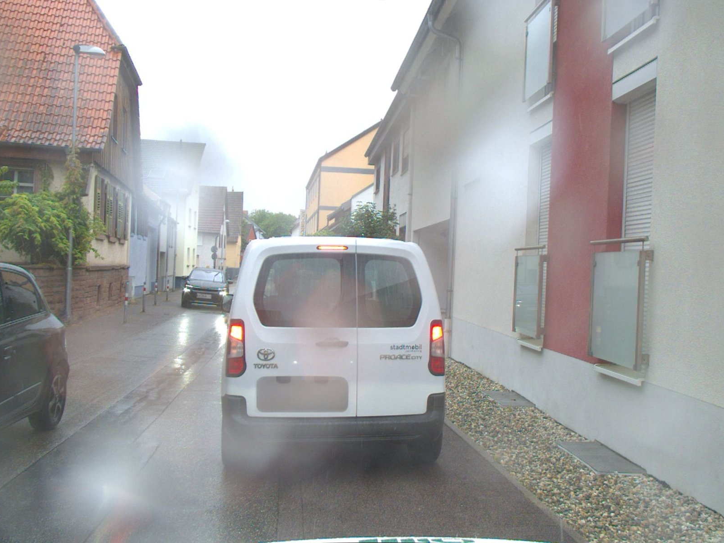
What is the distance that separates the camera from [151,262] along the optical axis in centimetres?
4150

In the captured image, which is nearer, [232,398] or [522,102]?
[232,398]

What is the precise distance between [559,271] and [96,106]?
15577mm

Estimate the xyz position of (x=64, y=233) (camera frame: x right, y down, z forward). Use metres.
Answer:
(-6.96, -0.86, 17.29)

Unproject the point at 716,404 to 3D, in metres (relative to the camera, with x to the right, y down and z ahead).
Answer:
(2.46, 0.88, 5.00)

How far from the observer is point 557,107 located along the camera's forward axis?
851 cm

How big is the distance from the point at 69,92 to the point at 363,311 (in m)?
17.2

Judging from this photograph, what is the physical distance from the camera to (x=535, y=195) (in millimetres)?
9399

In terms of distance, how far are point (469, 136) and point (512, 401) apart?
577 centimetres

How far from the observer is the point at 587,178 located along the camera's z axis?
7.50m

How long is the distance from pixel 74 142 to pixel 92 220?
6.89ft

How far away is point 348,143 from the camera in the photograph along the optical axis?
178 feet

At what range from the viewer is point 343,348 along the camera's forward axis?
545 cm

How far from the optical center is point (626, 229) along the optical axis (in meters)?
6.81

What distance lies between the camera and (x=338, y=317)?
5.49m

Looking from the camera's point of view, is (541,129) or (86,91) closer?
(541,129)

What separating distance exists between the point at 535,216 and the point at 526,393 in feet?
7.12

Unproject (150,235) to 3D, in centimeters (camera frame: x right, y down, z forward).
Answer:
(-1160, -186, 4030)

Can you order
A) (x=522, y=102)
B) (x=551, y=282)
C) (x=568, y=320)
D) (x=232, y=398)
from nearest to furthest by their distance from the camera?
(x=232, y=398), (x=568, y=320), (x=551, y=282), (x=522, y=102)

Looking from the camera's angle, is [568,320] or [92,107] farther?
[92,107]

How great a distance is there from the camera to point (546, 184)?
929 cm

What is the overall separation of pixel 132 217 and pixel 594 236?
23180 mm

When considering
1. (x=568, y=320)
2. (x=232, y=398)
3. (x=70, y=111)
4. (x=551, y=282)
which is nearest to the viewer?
(x=232, y=398)
